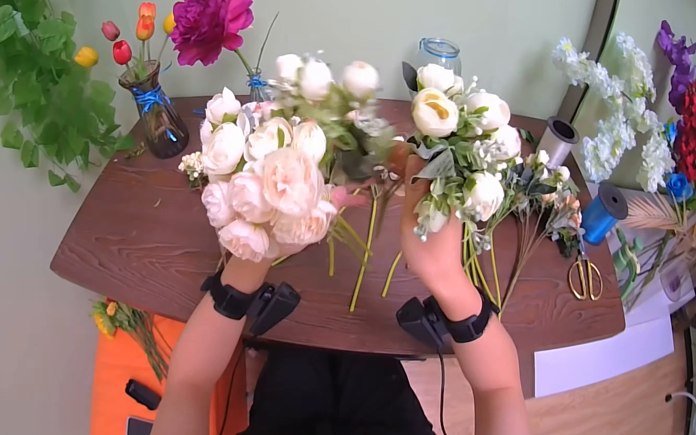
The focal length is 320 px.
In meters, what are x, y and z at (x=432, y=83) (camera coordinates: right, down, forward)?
(0.056, -0.084, 0.188)

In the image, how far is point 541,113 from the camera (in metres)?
0.742

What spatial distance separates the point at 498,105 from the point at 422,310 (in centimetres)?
21.7

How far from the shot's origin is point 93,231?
0.517 metres

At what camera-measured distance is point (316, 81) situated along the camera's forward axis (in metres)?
0.196

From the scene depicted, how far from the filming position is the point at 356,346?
0.437 metres

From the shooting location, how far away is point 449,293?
0.262 metres

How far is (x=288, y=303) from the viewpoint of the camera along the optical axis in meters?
0.328

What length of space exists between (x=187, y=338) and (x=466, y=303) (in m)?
0.281

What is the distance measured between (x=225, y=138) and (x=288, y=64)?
7.8cm

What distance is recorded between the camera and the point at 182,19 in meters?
0.383

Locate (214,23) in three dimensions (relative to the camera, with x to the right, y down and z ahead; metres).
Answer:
(-0.192, -0.287, 0.379)

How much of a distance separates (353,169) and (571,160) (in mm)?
732

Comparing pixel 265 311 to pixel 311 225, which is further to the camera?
pixel 265 311

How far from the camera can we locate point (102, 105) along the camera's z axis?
621 mm

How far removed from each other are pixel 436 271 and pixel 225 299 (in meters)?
0.201

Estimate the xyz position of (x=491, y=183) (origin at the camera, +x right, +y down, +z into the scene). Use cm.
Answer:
(8.6, -1.8, 17.5)

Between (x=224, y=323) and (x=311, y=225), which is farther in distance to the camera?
(x=224, y=323)

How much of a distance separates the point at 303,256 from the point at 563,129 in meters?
0.629

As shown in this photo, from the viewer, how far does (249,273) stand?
0.969 feet
